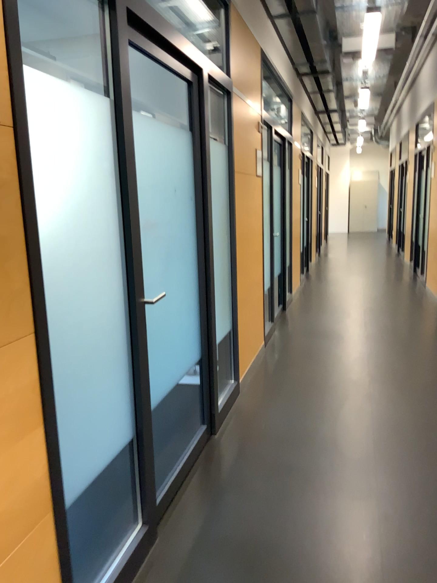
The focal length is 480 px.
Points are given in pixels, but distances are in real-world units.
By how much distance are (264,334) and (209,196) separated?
2219 mm

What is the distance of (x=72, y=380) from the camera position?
1445mm

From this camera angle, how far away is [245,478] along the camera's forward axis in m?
2.46

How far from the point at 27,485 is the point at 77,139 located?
0.98 metres

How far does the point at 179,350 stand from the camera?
2.50 metres

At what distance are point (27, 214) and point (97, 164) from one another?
1.55 ft

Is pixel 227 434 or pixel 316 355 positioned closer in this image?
pixel 227 434

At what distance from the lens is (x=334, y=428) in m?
2.95

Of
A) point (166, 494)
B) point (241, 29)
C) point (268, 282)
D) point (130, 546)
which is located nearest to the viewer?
point (130, 546)

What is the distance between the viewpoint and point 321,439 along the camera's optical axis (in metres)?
2.82

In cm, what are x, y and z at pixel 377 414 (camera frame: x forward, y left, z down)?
(311, -102, 80)

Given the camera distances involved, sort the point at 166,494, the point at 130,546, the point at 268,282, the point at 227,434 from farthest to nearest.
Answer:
the point at 268,282 > the point at 227,434 > the point at 166,494 > the point at 130,546

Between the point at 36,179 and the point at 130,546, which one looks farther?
the point at 130,546

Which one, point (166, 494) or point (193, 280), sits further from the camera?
point (193, 280)

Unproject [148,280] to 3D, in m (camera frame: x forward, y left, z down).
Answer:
(2.02, 0.30, -0.04)

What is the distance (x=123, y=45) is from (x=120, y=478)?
6.47 ft

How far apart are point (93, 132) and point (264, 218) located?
2911 millimetres

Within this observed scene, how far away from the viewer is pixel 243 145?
354cm

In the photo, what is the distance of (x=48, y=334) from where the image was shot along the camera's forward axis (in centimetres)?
128

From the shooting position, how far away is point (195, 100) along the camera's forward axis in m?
2.54

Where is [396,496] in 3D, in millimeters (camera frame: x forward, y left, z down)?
(2279, -834, 975)

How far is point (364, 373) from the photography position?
3.81 m

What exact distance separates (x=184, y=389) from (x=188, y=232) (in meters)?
1.45
